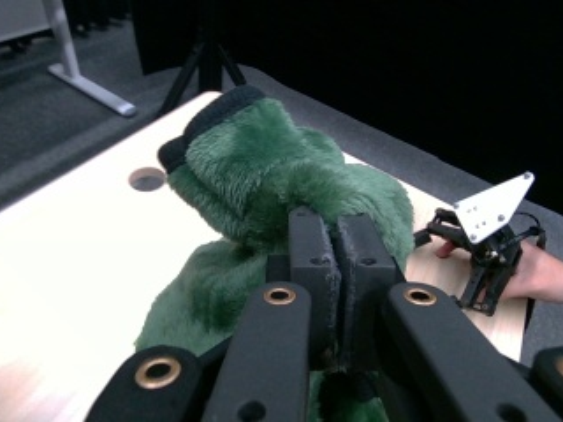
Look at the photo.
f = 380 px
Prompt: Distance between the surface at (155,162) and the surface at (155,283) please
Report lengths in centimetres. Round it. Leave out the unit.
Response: 20

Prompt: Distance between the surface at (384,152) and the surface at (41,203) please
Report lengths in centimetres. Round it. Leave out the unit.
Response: 142

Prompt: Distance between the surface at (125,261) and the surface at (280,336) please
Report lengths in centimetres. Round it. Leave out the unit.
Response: 42

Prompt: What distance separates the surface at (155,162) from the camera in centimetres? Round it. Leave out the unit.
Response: 56

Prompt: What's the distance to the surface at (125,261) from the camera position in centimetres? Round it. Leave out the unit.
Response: 44

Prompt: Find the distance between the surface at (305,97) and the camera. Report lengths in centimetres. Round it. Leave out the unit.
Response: 186

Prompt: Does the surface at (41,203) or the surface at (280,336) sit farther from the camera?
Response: surface at (41,203)

